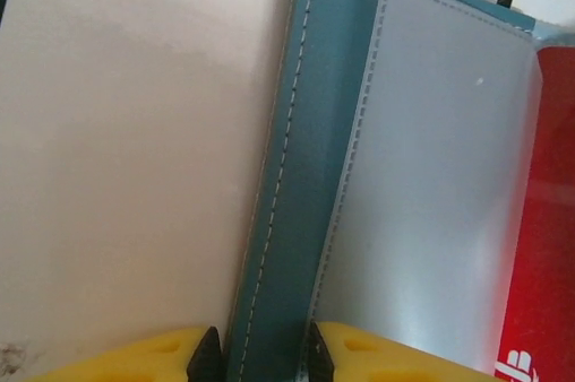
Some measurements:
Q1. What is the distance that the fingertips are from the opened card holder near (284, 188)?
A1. about 3.3 cm

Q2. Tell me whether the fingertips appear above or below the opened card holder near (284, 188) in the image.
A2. below

